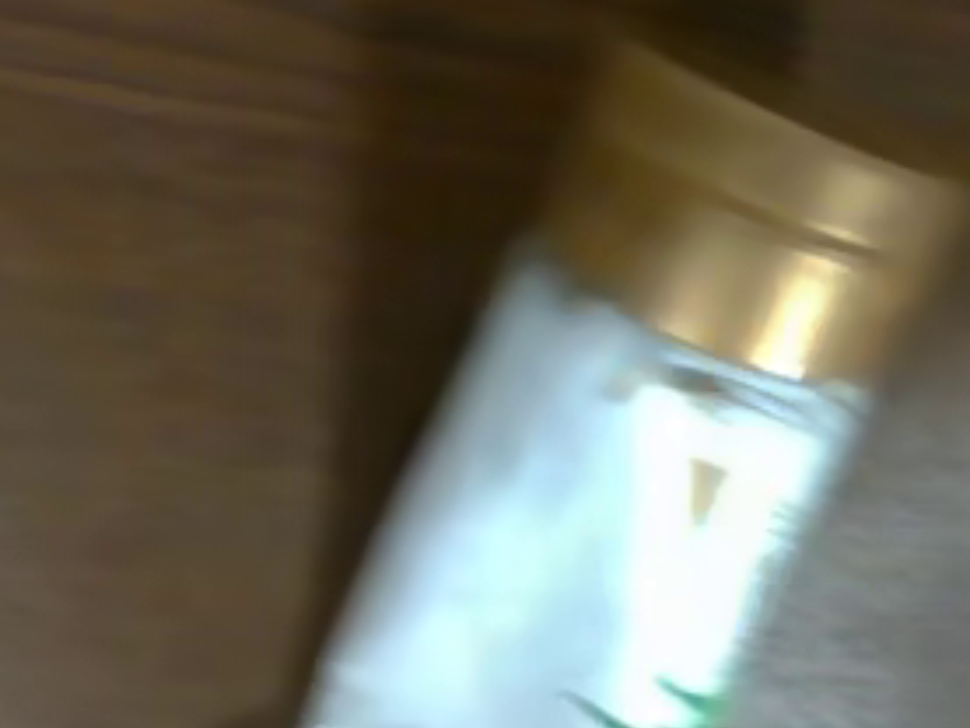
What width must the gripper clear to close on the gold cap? about 26 mm
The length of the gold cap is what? about 43 mm
